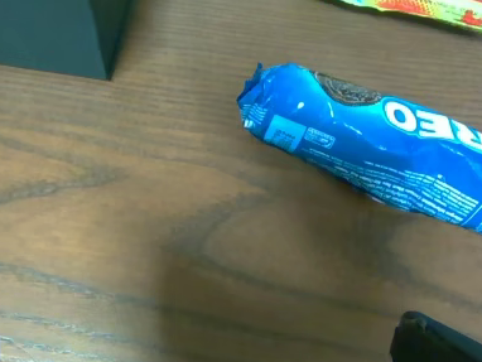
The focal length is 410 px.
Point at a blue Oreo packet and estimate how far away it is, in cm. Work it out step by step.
Position in the image: (418, 159)
Edges: (405, 210), (440, 114)
Size in the image = √((440 - 405)² + (210 - 114)²) = 102 px
Real size ≈ 5.0 cm
Distance from the camera = focal length · real size / size in the image = 410 · 5.0 / 102 = 20.1 cm
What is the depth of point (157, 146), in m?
0.229
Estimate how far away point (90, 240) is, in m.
0.208
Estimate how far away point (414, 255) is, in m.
0.212
